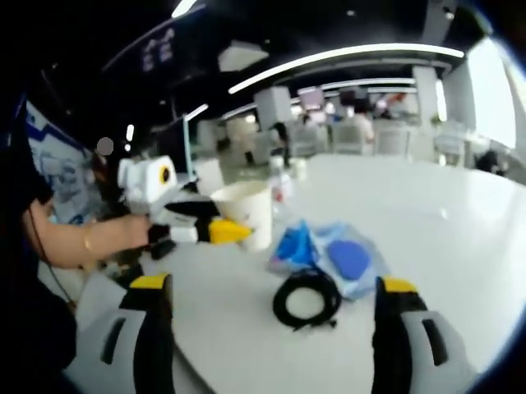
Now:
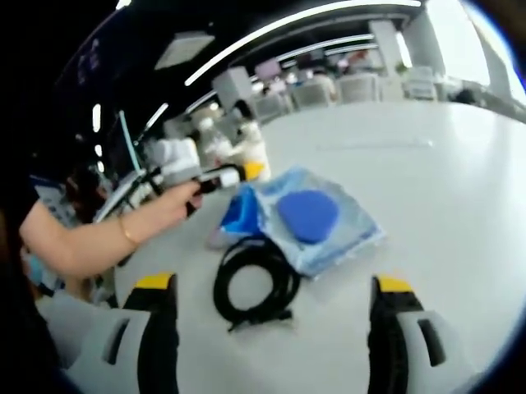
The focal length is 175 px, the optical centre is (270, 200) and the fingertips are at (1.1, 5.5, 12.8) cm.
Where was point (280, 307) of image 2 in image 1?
[327, 317]
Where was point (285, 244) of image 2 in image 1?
[334, 277]
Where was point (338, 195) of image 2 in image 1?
[370, 250]
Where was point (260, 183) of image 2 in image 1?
[312, 226]
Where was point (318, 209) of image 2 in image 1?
[356, 257]
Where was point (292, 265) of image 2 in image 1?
[340, 292]
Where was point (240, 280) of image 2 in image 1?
[297, 297]
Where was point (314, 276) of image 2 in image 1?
[353, 301]
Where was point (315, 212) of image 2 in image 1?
[354, 259]
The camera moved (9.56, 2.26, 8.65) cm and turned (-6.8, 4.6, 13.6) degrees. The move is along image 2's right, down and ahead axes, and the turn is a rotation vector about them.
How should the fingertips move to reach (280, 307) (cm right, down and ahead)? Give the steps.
Match in image 1: (327, 317)
Lens distortion: too large to triangulate
Depth: about 14.6 cm
Right of the camera: about 1.0 cm
Down from the camera: about 10.4 cm
From the fingertips = (right, down, depth) - fingertips = (1.0, 10.4, 14.6) - (1.1, 5.5, 12.8) = (-0.1, 4.9, 1.8) cm
Between the fingers? no
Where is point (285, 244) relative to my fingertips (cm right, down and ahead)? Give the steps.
Match in image 1: (334, 277)
Lens distortion: too large to triangulate
Depth: about 19.5 cm
Right of the camera = (x - centre x) * depth / focal length = (285 - 270) * 19.5 / 175 = 1.7 cm
Down from the camera = (y - centre y) * depth / focal length = (244 - 200) * 19.5 / 175 = 4.9 cm
From the fingertips = (right, down, depth) - fingertips = (1.7, 4.9, 19.5) - (1.1, 5.5, 12.8) = (0.6, -0.6, 6.7) cm
Between the fingers? no
